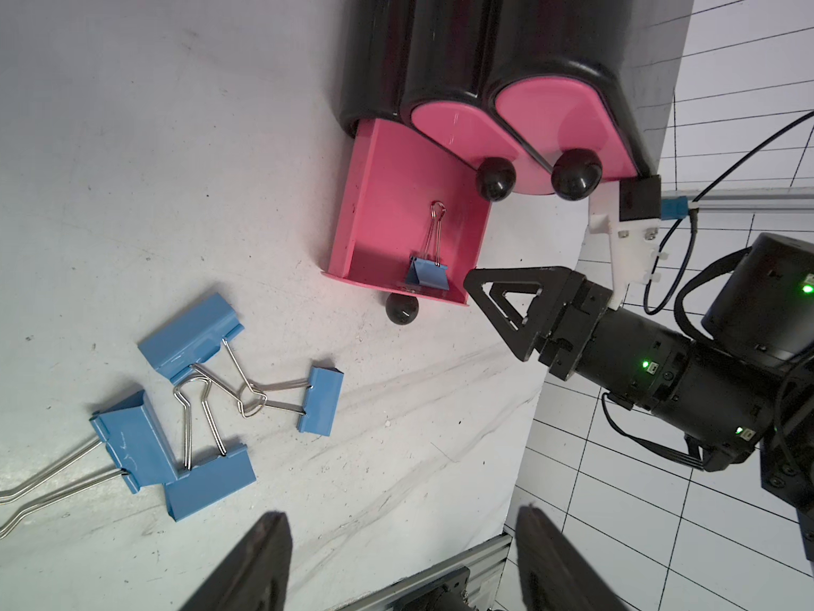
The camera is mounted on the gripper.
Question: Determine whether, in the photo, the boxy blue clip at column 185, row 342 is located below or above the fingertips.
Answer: The boxy blue clip at column 185, row 342 appears above the fingertips in the photo.

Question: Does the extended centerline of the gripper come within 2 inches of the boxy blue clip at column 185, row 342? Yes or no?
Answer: No

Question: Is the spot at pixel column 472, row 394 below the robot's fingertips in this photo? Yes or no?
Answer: No.

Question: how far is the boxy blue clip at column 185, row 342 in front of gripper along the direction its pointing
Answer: 4.7 inches from the fingertips.

